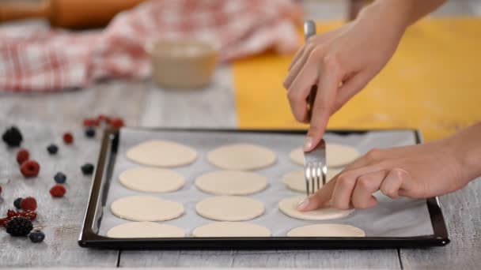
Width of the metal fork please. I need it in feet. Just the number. 0.1
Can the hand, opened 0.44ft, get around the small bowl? yep
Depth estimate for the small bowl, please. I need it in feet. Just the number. 6.1
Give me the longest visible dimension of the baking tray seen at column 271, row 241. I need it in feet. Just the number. 1.2
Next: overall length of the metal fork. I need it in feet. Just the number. 0.7
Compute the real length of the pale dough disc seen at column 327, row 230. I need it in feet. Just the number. 0.3
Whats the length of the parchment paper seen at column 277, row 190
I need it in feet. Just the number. 1.2
